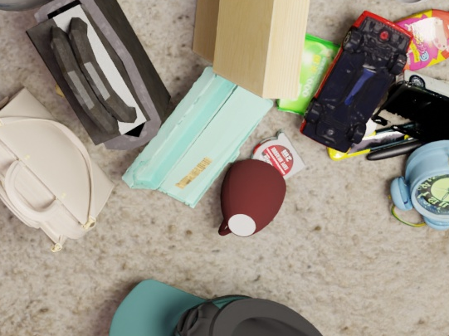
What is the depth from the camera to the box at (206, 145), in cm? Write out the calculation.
Edges: (223, 77), (137, 189)
True size across the line of sight: about 18.5 cm
Apparent size = sqrt((223 - 137)^2 + (189 - 77)^2) = 141 px
Focal length: about 760 px
Distance = focal length * true size / apparent size = 760 * 18.5 / 141 = 99.7 cm
